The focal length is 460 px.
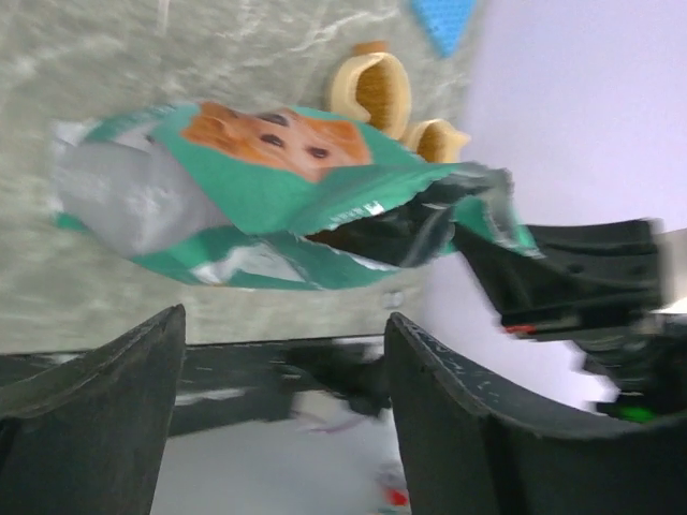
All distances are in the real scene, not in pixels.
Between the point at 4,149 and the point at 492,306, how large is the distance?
0.421 m

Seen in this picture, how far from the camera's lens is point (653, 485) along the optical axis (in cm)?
4.1

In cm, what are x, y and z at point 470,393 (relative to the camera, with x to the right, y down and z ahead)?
(2.2, 2.4, 8.3)

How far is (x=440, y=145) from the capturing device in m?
0.783

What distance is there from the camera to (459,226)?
30.3 centimetres

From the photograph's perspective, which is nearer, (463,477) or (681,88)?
(463,477)

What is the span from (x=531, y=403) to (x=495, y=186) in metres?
0.181

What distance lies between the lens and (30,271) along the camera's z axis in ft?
1.338

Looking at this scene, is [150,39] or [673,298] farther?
[150,39]

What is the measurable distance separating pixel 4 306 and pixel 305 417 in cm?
46.6

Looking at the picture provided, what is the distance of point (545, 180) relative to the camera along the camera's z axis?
2.714 feet

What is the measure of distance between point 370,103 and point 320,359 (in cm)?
38.6

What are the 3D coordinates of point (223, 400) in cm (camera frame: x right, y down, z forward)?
(-15.9, 19.0, 60.2)

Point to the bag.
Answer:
(258, 193)

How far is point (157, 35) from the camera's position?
45.4cm

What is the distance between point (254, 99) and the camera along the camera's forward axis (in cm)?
55.3

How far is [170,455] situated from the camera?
0.557 m

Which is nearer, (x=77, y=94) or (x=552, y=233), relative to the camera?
(x=552, y=233)
